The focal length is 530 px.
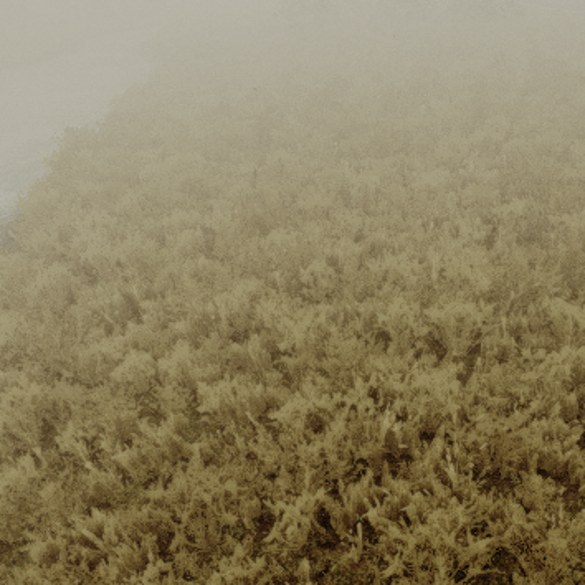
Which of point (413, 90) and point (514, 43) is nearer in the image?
point (413, 90)

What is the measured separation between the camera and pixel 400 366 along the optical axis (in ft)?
15.8

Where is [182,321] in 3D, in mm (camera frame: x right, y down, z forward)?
(-1152, 347, 5937)

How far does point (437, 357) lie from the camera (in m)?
5.31

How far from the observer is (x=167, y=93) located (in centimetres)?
1577

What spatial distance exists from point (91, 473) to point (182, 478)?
0.89 metres

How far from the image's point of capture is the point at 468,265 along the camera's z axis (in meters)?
5.83

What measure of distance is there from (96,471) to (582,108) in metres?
12.1

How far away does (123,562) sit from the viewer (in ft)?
11.5

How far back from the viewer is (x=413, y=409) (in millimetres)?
4354

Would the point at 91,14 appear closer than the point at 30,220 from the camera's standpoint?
No

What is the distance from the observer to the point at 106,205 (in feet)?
30.9

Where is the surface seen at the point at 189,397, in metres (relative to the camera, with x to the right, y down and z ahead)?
(-0.95, 1.02, 5.08)

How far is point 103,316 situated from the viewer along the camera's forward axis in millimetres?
6516

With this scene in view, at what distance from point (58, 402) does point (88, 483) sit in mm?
1239

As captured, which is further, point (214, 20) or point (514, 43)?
point (214, 20)

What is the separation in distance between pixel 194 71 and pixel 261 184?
36.8 ft

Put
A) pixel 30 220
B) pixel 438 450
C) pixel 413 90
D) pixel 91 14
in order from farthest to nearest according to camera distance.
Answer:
pixel 91 14, pixel 413 90, pixel 30 220, pixel 438 450

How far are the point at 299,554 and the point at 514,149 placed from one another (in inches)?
323

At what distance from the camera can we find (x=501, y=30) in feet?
68.2

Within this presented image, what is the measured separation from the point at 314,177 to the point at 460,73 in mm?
8259

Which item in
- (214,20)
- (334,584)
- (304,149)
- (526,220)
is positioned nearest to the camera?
(334,584)

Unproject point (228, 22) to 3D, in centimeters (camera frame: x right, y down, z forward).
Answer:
(-317, -1450, 3125)
